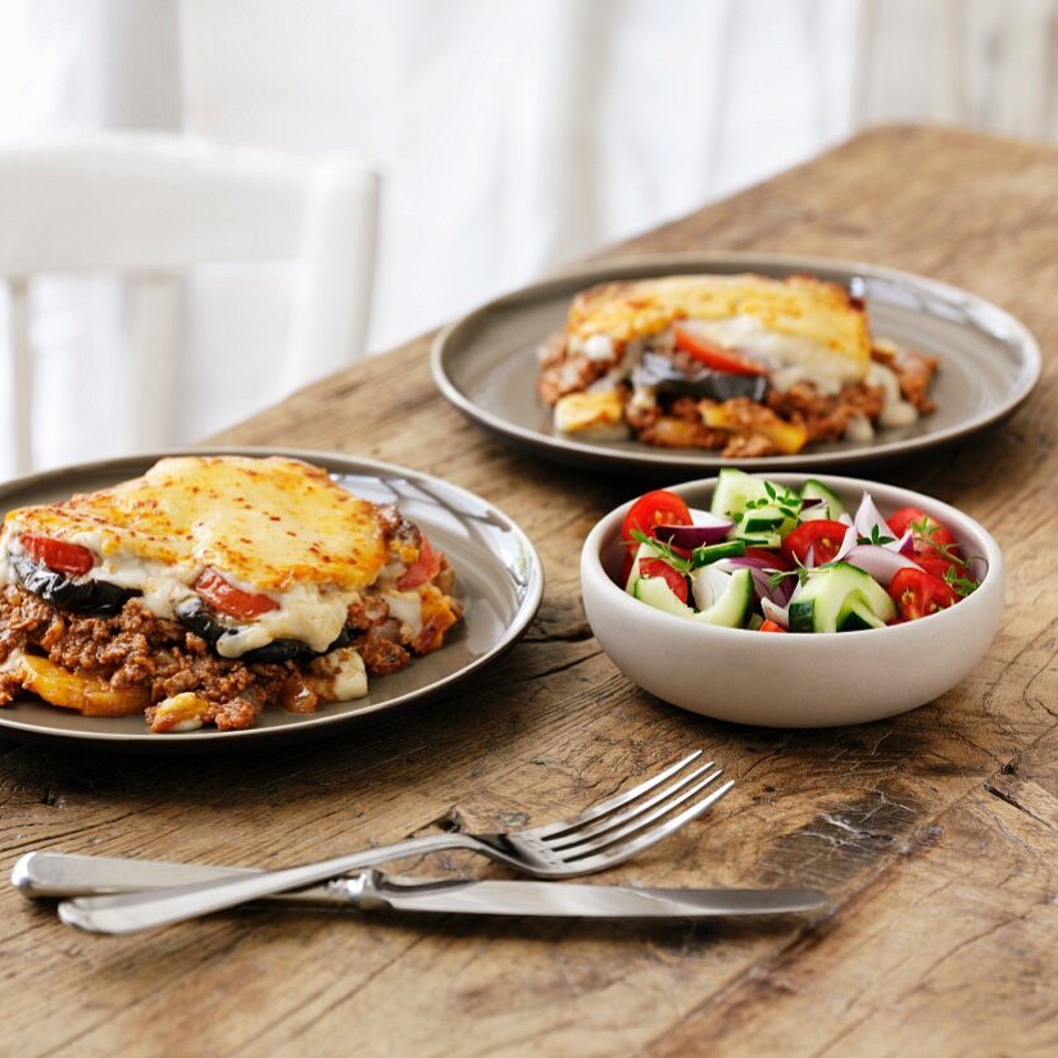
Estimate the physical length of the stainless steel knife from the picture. 0.220 m
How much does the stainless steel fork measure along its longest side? 0.191 m
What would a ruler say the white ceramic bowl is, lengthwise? 0.119 m
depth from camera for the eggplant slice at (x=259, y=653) 0.774 m
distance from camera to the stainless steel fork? 0.718 m
